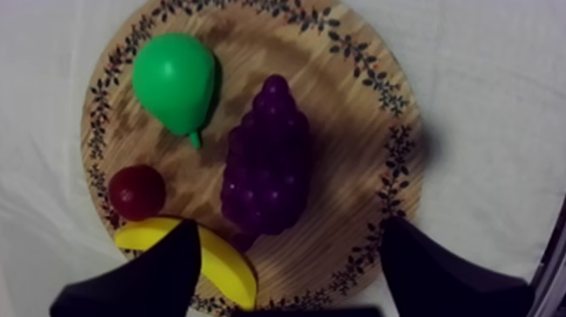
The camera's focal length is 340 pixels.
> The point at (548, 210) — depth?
0.243 m
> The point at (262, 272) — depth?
0.305 m
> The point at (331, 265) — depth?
0.284 m
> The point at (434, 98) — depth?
0.247 m
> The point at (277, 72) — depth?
0.267 m
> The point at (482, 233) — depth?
0.260 m
